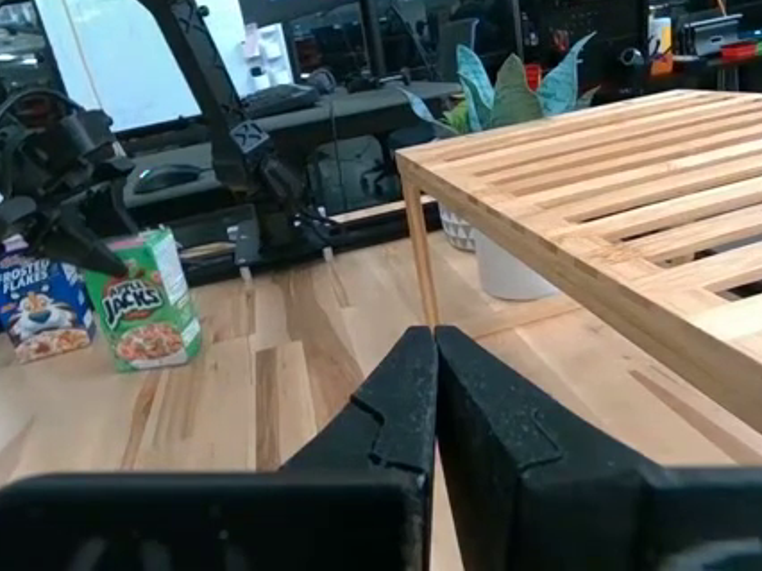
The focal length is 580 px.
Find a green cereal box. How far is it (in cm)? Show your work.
Location: (143, 301)
Edge pixels: (123, 240), (161, 366)
Size in the image = sqrt((161 - 123)**2 + (366 - 240)**2) = 132 px
True size ~ 12.7 cm
Depth = focal length * true size / size in the image = 580 * 12.7 / 132 = 55.8 cm
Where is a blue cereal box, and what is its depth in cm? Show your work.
Location: (36, 287)
Edge pixels: (23, 250), (58, 353)
Size in the image = sqrt((58 - 23)**2 + (353 - 250)**2) = 109 px
True size ~ 11.6 cm
Depth = focal length * true size / size in the image = 580 * 11.6 / 109 = 61.7 cm
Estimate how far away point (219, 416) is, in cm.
45.5
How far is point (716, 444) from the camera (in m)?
0.338
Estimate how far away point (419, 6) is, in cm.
325.0
